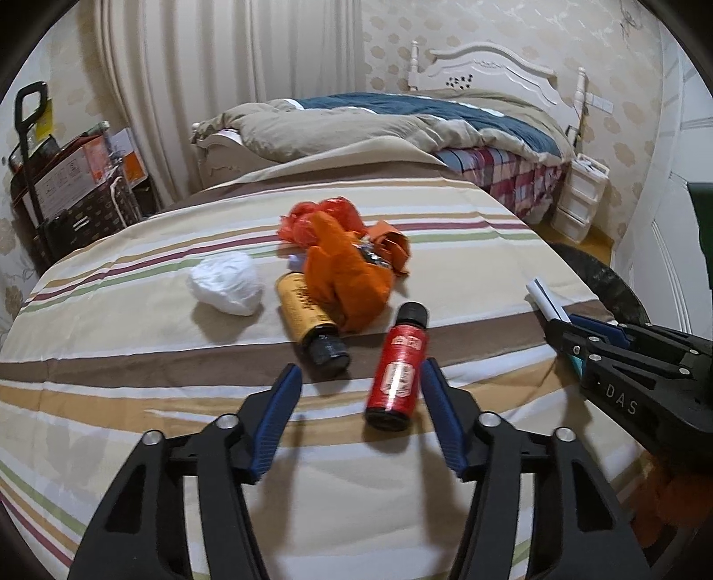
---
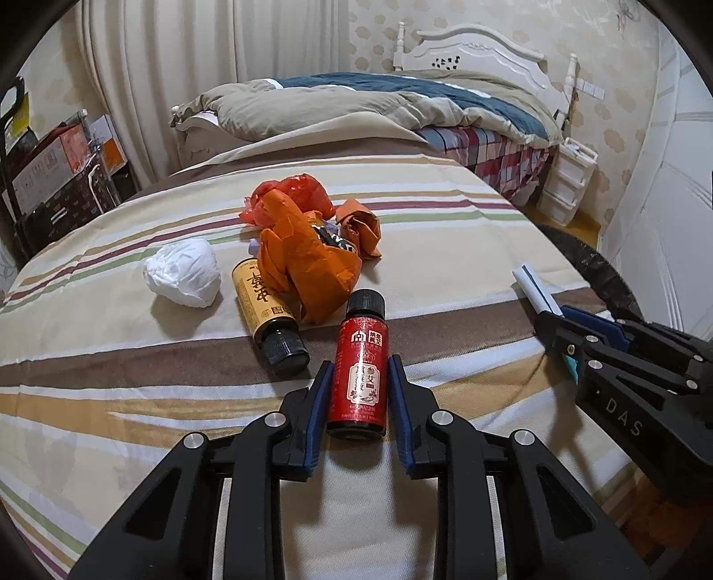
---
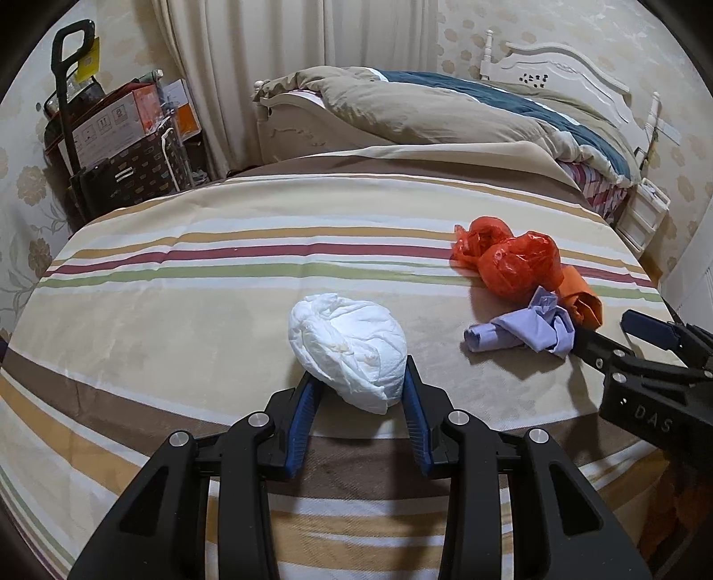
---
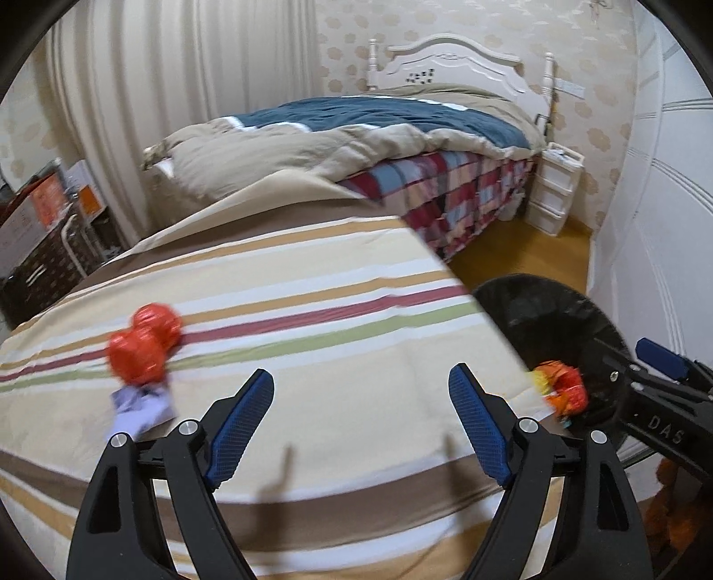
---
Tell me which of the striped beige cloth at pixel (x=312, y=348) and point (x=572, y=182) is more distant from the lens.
point (x=572, y=182)
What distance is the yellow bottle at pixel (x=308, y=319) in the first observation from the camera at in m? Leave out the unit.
0.145
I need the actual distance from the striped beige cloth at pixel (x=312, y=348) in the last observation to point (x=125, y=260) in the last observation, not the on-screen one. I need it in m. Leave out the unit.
0.296
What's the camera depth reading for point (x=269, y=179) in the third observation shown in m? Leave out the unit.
0.247
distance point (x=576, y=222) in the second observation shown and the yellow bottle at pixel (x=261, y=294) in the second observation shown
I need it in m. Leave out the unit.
2.192
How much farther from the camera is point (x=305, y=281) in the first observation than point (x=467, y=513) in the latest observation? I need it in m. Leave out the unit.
0.056
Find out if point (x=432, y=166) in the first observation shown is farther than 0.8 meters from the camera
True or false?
False.
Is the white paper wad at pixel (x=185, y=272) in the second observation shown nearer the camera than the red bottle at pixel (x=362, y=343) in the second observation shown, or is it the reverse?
red bottle
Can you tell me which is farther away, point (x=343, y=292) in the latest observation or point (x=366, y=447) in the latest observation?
point (x=343, y=292) in the latest observation
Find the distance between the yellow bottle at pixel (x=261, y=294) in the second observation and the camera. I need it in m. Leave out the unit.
0.131
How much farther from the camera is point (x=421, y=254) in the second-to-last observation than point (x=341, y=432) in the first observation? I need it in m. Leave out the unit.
0.059
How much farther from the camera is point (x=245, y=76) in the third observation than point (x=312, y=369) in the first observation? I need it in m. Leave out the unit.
0.972
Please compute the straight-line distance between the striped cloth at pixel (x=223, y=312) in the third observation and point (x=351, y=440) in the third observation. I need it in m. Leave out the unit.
0.103
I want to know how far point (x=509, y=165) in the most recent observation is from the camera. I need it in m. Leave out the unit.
0.968
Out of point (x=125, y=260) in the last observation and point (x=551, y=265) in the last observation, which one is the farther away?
point (x=551, y=265) in the last observation
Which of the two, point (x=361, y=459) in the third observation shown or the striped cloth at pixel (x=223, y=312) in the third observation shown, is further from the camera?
striped cloth at pixel (x=223, y=312) in the third observation shown
